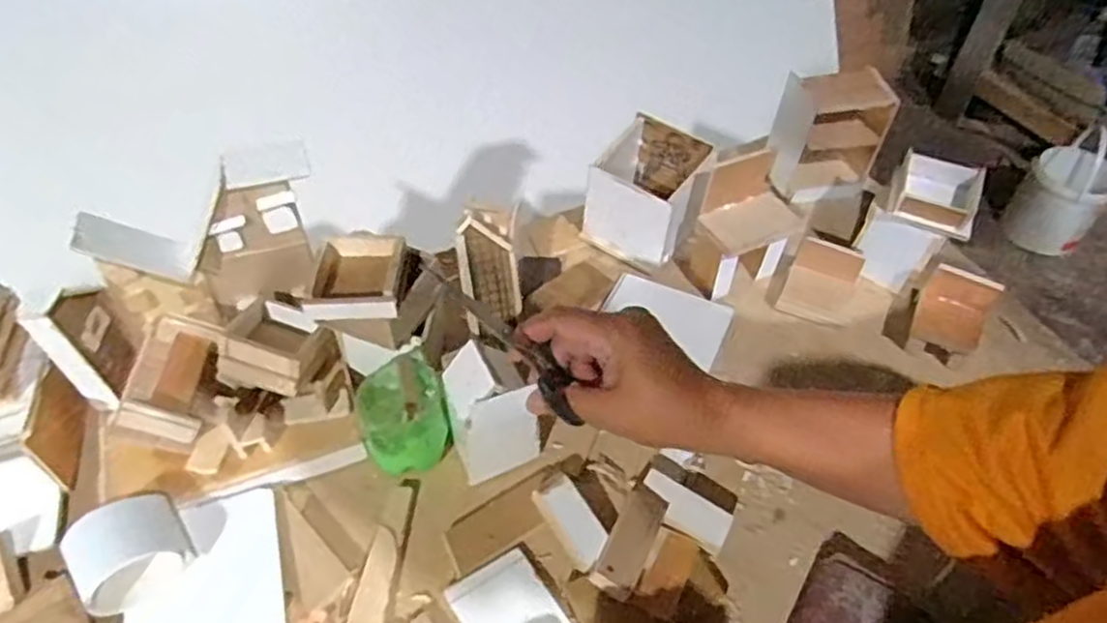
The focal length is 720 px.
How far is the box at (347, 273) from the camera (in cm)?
49.1
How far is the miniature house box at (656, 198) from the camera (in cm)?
65.1
